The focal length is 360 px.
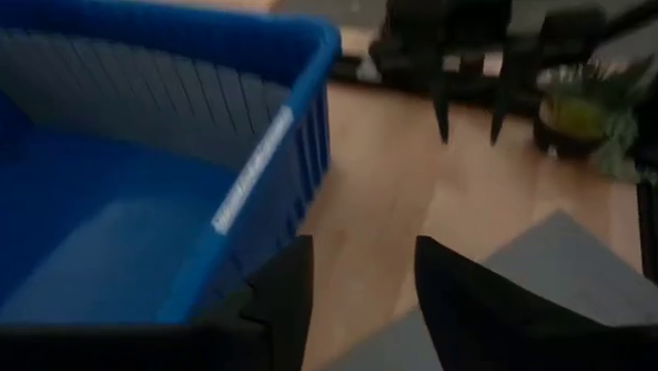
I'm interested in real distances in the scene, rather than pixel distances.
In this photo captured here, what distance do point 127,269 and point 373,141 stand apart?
40.0 cm

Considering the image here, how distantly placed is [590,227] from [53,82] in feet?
2.56

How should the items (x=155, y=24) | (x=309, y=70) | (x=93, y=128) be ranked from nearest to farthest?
(x=309, y=70) < (x=155, y=24) < (x=93, y=128)

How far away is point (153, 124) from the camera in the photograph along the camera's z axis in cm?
54.0

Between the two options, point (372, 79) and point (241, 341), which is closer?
point (241, 341)

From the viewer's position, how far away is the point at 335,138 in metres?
0.60

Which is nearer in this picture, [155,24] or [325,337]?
[325,337]

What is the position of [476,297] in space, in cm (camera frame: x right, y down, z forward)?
(2.9, 2.2, 6.9)

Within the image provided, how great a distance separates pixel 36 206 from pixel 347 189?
0.46 m

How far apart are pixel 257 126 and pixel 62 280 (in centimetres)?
31.9

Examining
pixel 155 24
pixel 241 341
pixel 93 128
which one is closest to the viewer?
pixel 241 341

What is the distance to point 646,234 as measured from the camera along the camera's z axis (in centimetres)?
43.5

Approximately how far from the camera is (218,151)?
0.54 m

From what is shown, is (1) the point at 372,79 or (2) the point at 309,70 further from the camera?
(1) the point at 372,79

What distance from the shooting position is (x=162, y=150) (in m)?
0.59

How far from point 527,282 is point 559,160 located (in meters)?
0.21

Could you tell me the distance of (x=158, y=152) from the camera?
0.59 meters

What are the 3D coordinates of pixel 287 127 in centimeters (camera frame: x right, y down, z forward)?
(-3.7, -5.3, 32.9)

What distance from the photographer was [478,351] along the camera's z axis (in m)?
0.07

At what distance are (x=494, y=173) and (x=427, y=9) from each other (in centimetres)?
28.9

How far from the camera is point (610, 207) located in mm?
465

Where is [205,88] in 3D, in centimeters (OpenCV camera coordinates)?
(-15.1, -12.0, 44.5)

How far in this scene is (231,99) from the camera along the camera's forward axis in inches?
17.61
